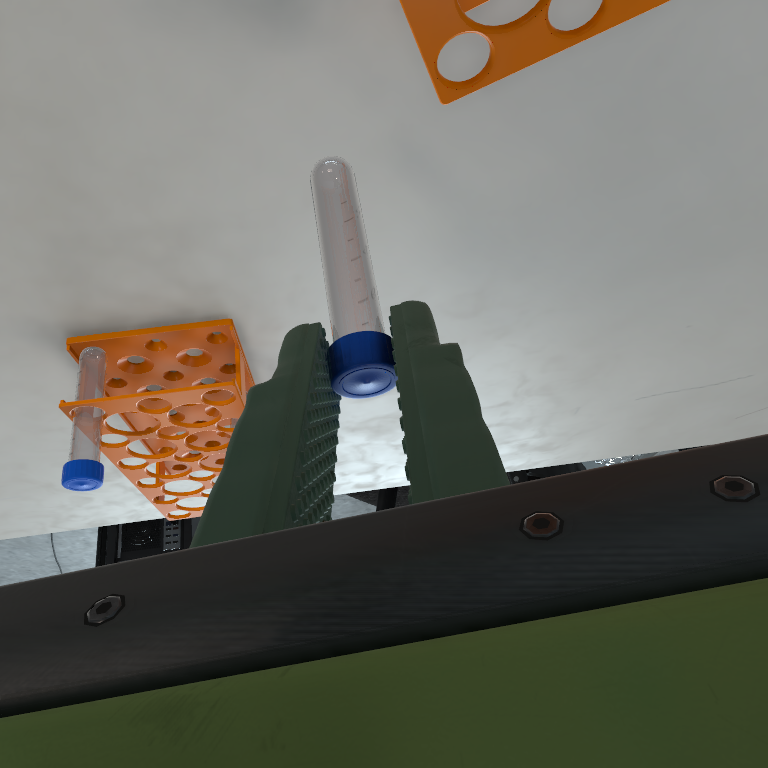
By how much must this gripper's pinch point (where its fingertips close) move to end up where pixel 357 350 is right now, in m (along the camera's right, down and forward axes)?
(-0.001, 0.001, -0.021)

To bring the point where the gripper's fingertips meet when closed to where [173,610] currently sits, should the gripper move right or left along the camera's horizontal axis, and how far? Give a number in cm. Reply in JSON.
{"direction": "left", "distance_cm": 1.7}

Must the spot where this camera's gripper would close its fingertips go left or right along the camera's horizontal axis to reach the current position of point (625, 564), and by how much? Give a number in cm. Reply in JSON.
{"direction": "right", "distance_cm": 2.9}

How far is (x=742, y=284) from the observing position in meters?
0.423

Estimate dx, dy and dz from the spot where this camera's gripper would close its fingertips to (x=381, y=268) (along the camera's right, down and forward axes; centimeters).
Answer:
(0.4, -5.5, 16.5)

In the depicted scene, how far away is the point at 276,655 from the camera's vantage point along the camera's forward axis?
0.061 metres

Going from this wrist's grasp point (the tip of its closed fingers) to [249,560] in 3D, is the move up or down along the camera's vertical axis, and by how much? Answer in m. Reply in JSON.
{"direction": "down", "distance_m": 0.031}

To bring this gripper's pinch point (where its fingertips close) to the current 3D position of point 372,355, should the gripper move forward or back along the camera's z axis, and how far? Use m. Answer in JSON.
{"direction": "back", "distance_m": 0.021}

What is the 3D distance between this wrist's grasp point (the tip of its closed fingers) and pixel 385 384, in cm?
1.7

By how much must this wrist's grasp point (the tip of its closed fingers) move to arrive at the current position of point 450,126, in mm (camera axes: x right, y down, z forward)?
(35, -104, 89)

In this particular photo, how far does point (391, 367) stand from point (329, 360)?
0.057 feet

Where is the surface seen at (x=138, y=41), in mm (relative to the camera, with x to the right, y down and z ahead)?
(-88, -123, 223)

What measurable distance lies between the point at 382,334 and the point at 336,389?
0.78 inches

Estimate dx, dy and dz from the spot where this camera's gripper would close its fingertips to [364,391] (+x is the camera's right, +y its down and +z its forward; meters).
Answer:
(0.000, 0.012, -0.010)

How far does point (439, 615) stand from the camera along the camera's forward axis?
0.060m

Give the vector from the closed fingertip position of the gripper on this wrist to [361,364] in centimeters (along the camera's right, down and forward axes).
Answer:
(0.0, 0.5, -2.2)

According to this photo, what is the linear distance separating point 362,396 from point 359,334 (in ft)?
0.065

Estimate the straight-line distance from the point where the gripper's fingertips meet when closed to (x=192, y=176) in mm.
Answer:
146

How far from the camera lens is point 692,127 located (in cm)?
29.6

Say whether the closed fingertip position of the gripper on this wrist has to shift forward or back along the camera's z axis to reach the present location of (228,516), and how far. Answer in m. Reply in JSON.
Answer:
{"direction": "back", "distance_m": 0.084}
